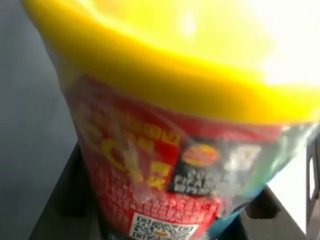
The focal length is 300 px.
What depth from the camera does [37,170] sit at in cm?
22.7

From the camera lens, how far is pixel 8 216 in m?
0.202

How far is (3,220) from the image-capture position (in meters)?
0.200

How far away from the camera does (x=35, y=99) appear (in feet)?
0.873

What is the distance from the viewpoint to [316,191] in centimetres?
43.2

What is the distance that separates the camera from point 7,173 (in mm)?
221

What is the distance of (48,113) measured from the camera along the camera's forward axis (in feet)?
0.852

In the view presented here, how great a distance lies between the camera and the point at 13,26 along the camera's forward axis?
0.320m

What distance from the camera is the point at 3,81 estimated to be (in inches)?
10.69
